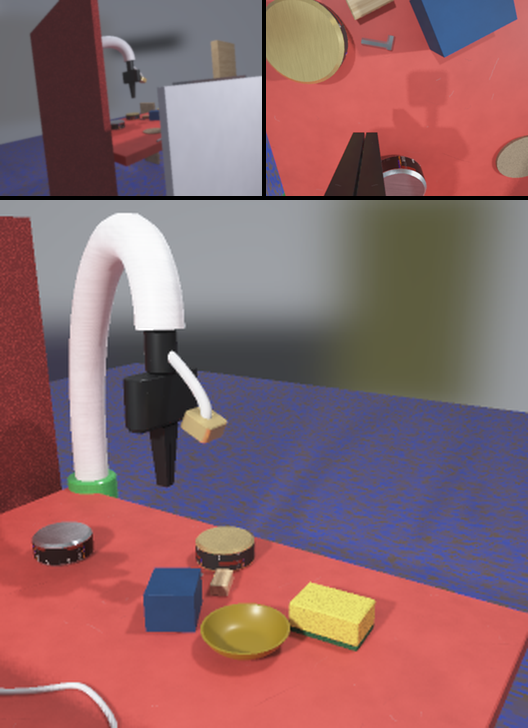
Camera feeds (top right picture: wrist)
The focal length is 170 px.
depth from camera for the coaster at [514, 158]
Report lengths in cm.
Answer: 27.6 centimeters
Exercise: find the lateral displacement from the fingertips to the hex key at [379, 43]. Report lengths in cm.
Answer: Right by 0.7 centimeters
Relative to the gripper, how far over to the left or right is the coaster at [514, 158], in cm?
Answer: Right by 22.3 centimeters
Estimate the straight-line distance from the gripper tips to the can at [302, 39]. Report lengths in cm.
Answer: 12.6 centimeters
In this image, is the block at [367, 0] less than 20 centimeters from the tips of the fingers? Write 1 for yes and 0 for no.
Answer: 1
Estimate the camera's range to the hex key at [379, 43]. Report lengths in cm.
Answer: 19.7 centimeters
Is the coaster at [514, 158] higher or lower than the gripper's aim point in the wrist camera, and by what distance, in cm?
Answer: Down by 13.3 centimeters
